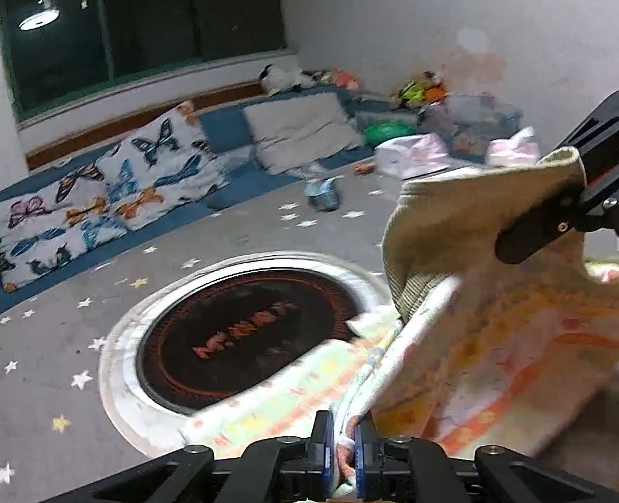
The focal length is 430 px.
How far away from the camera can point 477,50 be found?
1936 mm

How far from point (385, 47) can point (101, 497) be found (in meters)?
2.74

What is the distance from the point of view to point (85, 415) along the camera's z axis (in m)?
0.33

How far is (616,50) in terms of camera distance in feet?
4.38

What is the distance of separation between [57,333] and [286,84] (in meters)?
2.25

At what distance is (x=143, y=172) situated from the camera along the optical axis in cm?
189.4

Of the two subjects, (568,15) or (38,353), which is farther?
(568,15)

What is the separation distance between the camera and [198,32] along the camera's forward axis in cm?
272.9

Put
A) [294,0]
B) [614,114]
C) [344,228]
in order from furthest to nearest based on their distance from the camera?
[294,0], [344,228], [614,114]

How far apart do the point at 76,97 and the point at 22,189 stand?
39.16 inches

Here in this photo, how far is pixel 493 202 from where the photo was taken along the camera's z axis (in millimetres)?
171

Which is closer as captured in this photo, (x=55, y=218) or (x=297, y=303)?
(x=297, y=303)

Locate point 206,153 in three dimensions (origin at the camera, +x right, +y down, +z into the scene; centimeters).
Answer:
(-51.5, -50.0, 206.4)

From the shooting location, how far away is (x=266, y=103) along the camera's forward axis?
227.9cm

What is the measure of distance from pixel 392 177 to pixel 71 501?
783 millimetres

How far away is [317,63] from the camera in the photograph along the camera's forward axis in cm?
296.2

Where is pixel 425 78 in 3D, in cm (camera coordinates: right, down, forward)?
(62.6, -99.1, 219.4)

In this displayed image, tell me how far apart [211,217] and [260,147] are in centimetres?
162.0

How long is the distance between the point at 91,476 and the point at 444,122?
2.06 m

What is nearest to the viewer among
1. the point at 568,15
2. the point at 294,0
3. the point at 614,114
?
the point at 614,114

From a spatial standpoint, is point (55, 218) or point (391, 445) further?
point (55, 218)

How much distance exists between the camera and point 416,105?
221.4 cm

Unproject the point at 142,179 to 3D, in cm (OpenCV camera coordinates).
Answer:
(-78.6, -35.9, 189.1)
